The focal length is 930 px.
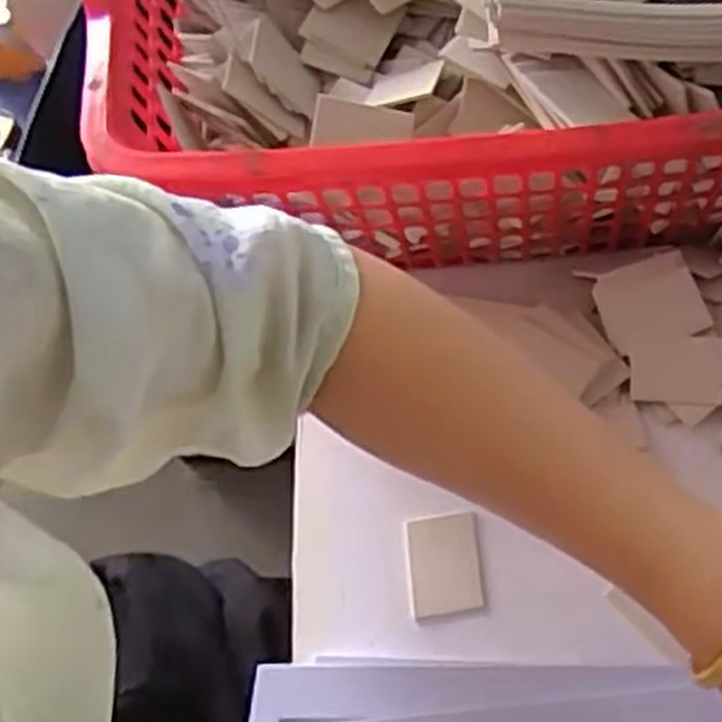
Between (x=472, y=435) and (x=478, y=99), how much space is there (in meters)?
0.252

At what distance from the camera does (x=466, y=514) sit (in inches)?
20.65

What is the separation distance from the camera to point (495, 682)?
18.22 inches

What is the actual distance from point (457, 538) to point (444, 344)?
7.35 inches

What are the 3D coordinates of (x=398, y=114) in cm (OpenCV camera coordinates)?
(2.2, -13.9, 51.6)

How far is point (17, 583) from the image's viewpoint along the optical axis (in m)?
0.391

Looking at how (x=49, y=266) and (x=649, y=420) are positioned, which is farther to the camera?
(x=649, y=420)

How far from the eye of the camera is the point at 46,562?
15.60 inches

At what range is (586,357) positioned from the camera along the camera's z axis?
1.727 ft

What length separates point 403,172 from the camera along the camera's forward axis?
17.64 inches

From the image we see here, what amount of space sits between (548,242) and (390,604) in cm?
22.7

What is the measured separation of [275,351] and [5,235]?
0.099m

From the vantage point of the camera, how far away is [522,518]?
1.219 feet

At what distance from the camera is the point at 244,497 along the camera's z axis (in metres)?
1.453

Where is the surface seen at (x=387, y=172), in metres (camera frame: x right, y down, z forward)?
(0.014, -0.092, 0.448)

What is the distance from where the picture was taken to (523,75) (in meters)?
0.495

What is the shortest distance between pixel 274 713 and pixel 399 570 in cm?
9.0

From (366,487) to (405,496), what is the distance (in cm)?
2.2

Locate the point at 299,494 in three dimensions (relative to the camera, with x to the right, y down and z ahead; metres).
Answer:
(-0.029, 0.070, 0.525)
